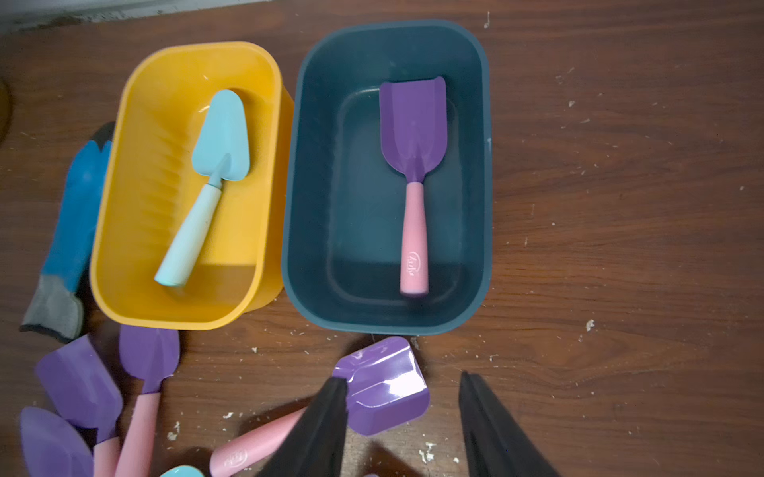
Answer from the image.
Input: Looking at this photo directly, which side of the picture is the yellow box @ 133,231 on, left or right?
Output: Left.
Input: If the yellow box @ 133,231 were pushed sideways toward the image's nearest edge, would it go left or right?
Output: Left.
